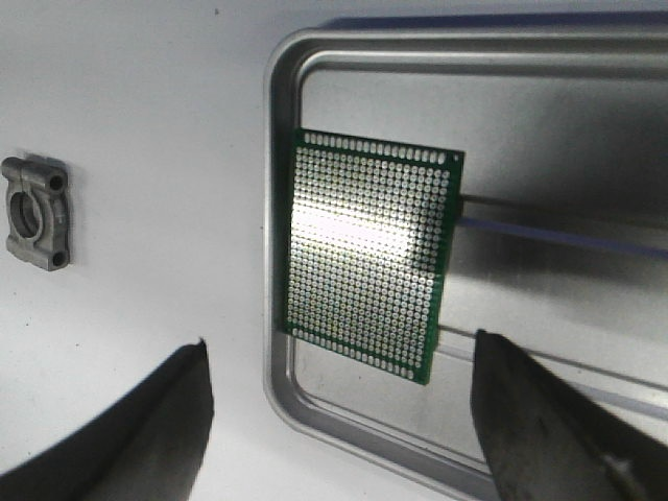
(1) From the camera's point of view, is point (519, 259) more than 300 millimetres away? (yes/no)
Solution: No.
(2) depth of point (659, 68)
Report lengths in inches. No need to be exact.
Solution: Around 5 inches.
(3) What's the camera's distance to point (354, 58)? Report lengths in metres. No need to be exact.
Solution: 0.16 metres.
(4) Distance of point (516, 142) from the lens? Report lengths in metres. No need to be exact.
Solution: 0.14 metres.
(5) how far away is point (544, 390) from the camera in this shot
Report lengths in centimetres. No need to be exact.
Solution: I'd estimate 9 centimetres.
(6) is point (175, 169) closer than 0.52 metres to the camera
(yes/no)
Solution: Yes.
